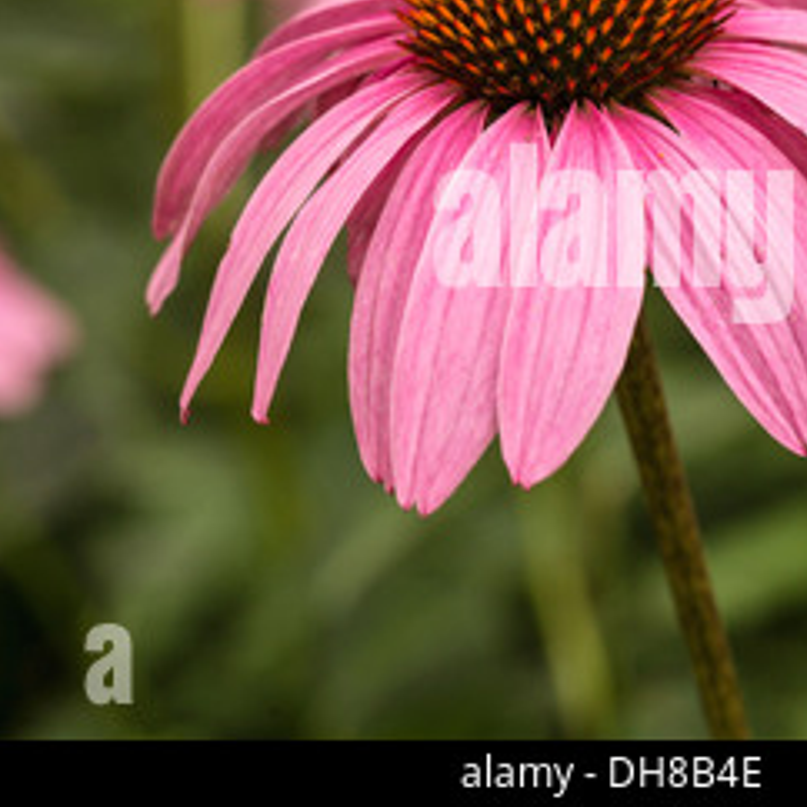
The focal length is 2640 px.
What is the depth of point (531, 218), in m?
0.262
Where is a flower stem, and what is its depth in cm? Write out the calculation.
Pixel: (678, 538)
Opposite edges: (635, 325), (731, 738)
Apparent size = √((731 - 635)² + (738 - 325)²) = 424 px
Real size ≈ 4.4 cm
Distance from the camera = focal length · real size / apparent size = 2640 · 4.4 / 424 = 27.4 cm
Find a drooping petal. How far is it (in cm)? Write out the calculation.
Pixel: (455, 335)
Opposite edges: (418, 508), (501, 115)
Apparent size = √((501 - 418)² + (508 - 115)²) = 402 px
Real size ≈ 3.9 cm
Distance from the camera = focal length · real size / apparent size = 2640 · 3.9 / 402 = 25.6 cm
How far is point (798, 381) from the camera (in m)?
0.261
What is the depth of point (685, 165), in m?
0.271
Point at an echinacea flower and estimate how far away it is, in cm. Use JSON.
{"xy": [585, 111], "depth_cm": 28.5}
